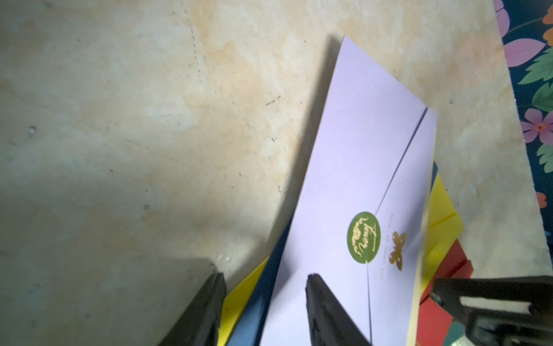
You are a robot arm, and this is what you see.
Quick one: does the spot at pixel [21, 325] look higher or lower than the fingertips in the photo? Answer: lower
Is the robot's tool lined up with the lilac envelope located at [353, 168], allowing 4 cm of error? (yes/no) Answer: no
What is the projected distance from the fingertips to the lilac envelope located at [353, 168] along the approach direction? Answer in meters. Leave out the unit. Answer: 0.057
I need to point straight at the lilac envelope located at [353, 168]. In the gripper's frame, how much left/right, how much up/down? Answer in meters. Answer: right by 0.058, up by 0.031
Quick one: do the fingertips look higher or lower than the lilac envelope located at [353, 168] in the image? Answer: lower
